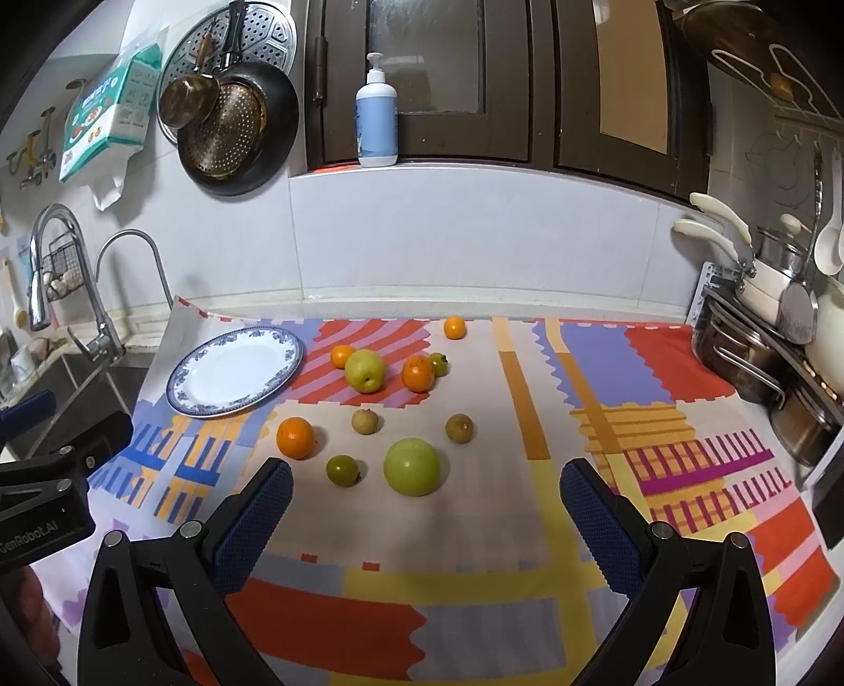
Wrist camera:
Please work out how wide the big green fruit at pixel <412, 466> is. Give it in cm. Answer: 4.8 cm.
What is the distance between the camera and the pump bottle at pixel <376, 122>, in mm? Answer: 357 mm.
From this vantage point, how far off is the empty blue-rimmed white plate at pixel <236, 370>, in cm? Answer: 41.4 cm.
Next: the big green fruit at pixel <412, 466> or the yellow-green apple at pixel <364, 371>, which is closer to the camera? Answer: The big green fruit.
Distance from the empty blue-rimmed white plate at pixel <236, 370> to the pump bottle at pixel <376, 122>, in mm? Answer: 405 mm.
